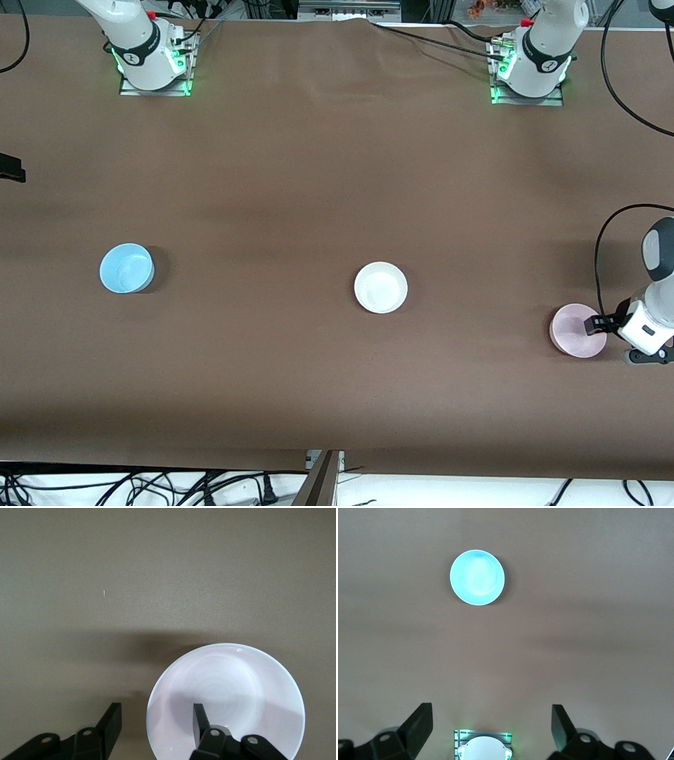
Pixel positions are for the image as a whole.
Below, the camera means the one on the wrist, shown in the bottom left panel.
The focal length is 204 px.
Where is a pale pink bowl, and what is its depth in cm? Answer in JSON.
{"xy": [236, 692], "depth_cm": 19.4}
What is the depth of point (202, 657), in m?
0.191
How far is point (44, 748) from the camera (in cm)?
9.8
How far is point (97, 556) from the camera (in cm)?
19.0
